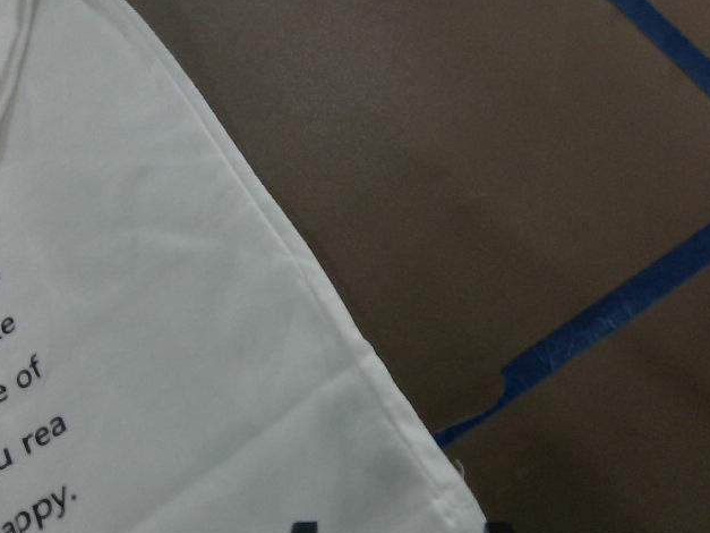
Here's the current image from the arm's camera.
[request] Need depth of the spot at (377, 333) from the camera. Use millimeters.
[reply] 177 millimeters.
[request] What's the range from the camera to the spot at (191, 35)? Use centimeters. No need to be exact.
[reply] 22 centimeters.
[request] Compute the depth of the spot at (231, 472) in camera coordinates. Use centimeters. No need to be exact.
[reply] 17 centimeters.
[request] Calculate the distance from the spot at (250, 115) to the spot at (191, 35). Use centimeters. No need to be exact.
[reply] 5 centimeters.
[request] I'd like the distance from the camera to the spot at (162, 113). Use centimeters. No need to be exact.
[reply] 22 centimeters.
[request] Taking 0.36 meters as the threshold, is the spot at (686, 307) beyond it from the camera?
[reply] No.
